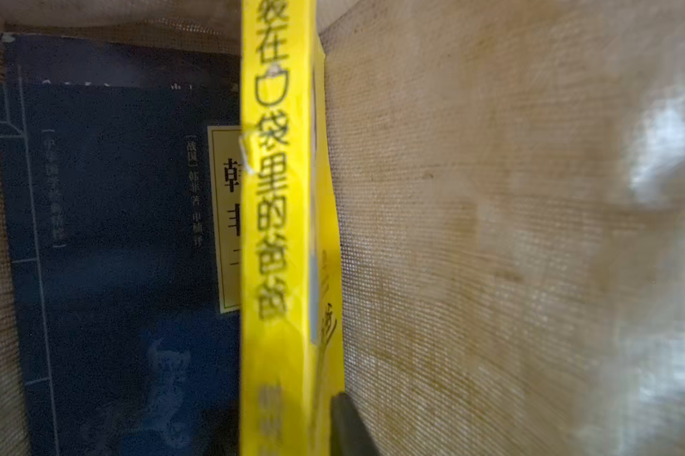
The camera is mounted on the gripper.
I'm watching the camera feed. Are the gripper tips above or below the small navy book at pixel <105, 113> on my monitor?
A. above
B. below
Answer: B
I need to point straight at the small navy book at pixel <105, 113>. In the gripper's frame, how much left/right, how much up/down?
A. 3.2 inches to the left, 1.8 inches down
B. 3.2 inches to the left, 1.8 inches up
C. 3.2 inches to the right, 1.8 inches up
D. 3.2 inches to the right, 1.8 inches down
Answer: B
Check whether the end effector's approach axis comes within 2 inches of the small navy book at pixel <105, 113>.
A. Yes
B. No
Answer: B
